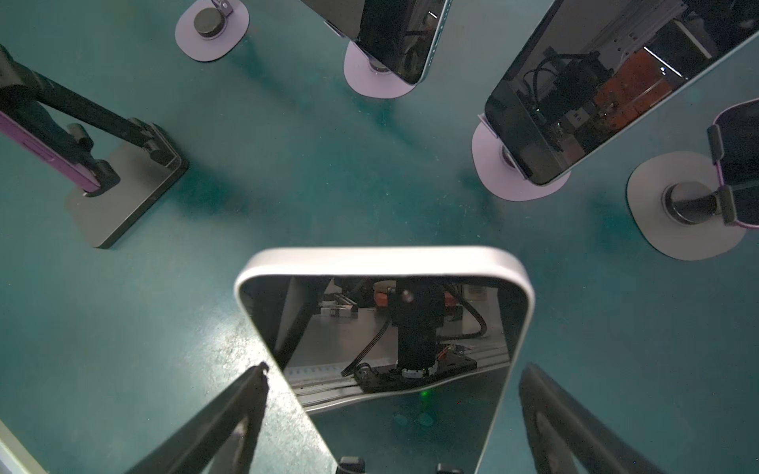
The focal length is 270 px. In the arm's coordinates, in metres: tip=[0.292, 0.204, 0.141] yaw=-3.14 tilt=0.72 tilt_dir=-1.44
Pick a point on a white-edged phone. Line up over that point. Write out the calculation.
White-edged phone: pixel (386, 263)
Spot straight below the gripper: (408, 334)
Offset right in the picture ~ 0.005 m, after correcting for the viewing angle (in raw pixels, the point is left of the landing spot)
Offset up in the picture ~ 0.033 m
Picture right, in the arm's axes = (cos(yaw), sin(yaw)) = (cos(-3.14), sin(-3.14)) = (-1.000, -0.002)
Picture up, in the arm's axes = (-sin(yaw), cos(yaw)) = (0.002, -1.000)
Move = offset right * picture right + offset up * picture up = 0.005 * (-1.000, -0.002) + 0.033 * (0.002, -1.000) = (-0.005, -0.033) m
Target = tip + move = (0.292, 0.204) + (-0.005, -0.033) = (0.287, 0.171) m
Distance to move = sqrt((-0.005)**2 + (-0.033)**2) = 0.033 m
Lined up before moving (within 0.02 m)? 0.033 >= 0.02, so no
